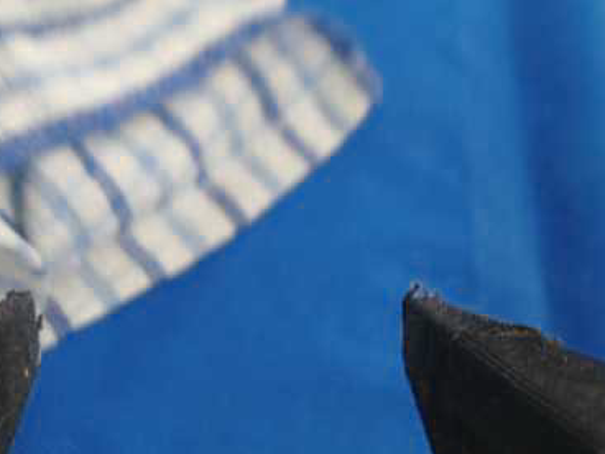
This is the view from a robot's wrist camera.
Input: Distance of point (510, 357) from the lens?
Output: Point (510, 357) sits about 13 cm away.
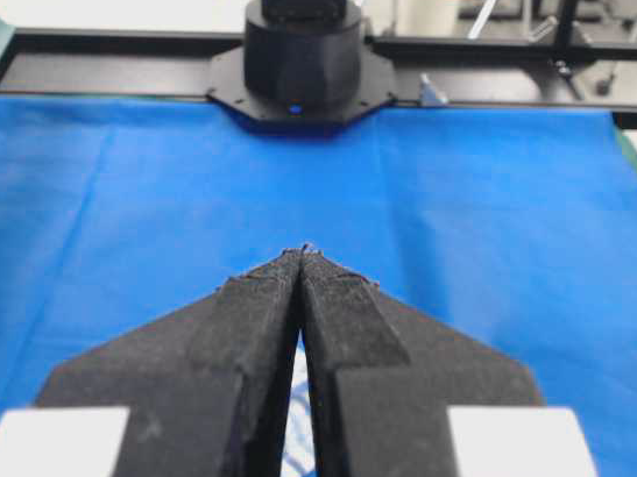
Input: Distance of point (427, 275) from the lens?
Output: Point (427, 275) sits about 59 cm away.
